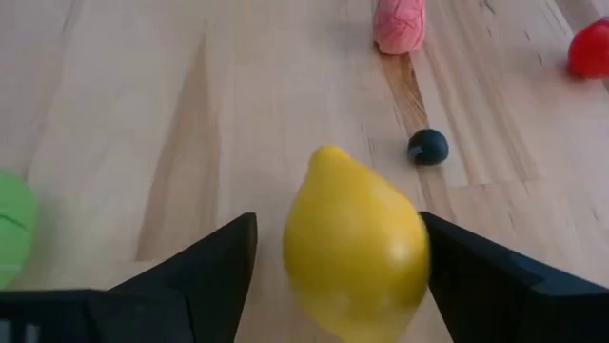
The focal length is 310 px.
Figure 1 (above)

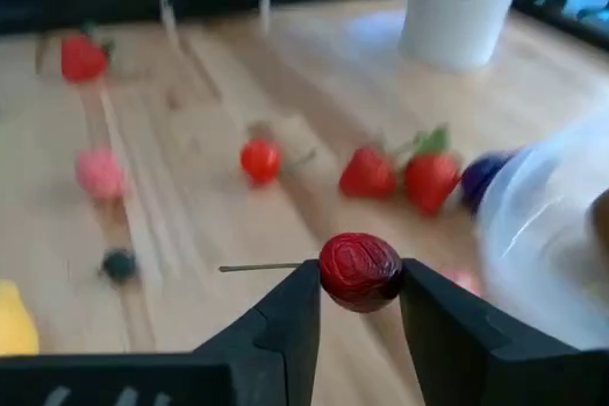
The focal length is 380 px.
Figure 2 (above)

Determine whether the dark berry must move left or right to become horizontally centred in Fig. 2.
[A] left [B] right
[B] right
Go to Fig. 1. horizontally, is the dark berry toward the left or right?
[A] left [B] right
[B] right
